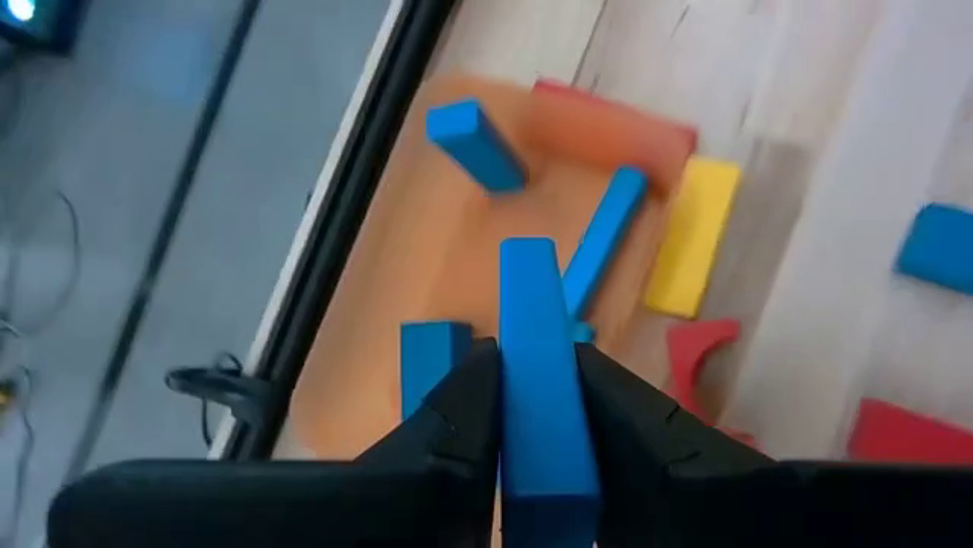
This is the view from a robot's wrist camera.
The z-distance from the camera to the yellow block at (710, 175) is 23.1 centimetres.
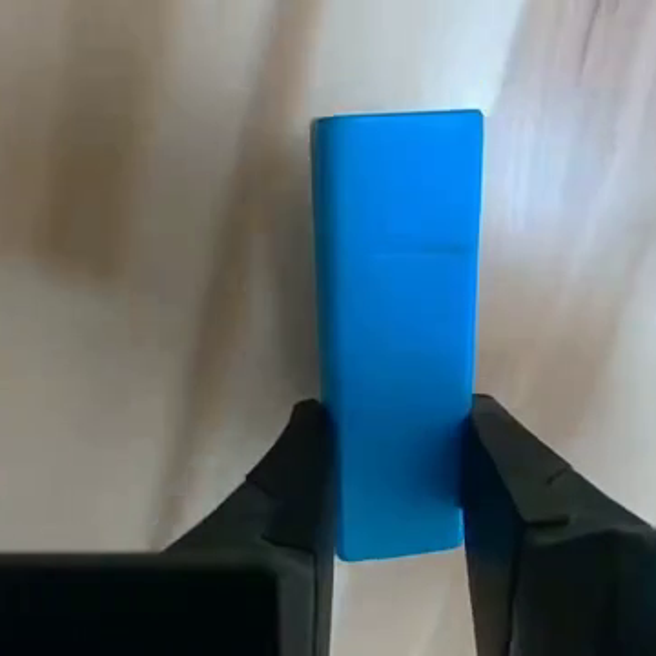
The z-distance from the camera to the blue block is 8.3 centimetres.
